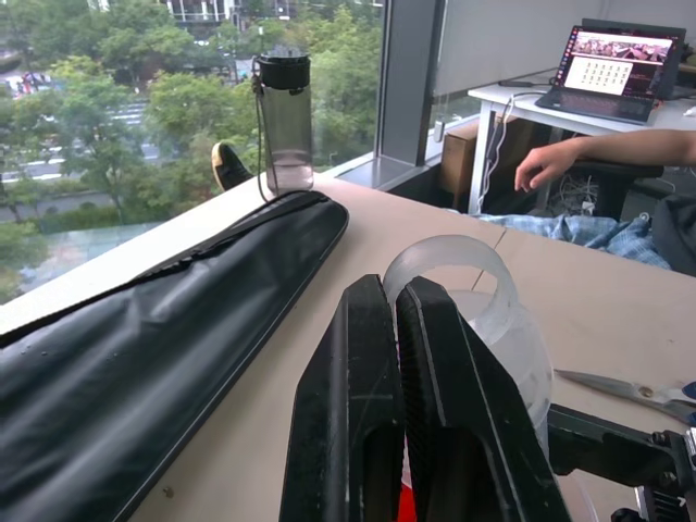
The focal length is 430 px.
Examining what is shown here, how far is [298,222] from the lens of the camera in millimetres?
435

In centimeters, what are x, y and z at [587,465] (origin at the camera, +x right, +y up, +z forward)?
(8.9, -7.6, 16.1)

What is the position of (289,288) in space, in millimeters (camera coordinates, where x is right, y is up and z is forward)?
(-52, -21, 371)

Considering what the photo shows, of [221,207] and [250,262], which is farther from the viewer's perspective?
[221,207]

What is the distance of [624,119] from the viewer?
993 mm

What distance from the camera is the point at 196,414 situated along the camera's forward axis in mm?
278

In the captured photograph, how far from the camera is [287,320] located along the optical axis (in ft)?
1.19

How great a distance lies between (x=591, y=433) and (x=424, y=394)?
126mm

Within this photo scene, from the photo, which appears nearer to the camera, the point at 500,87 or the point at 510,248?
the point at 510,248

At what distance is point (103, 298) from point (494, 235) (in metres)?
0.40

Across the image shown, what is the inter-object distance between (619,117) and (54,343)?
3.811ft

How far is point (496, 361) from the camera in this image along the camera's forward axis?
0.07 m

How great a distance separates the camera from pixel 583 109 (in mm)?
1050

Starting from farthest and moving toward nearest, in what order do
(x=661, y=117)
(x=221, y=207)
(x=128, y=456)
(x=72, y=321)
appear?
(x=661, y=117)
(x=221, y=207)
(x=72, y=321)
(x=128, y=456)

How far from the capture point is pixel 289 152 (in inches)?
23.05

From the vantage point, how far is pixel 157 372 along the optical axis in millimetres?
293

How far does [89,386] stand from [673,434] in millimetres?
312
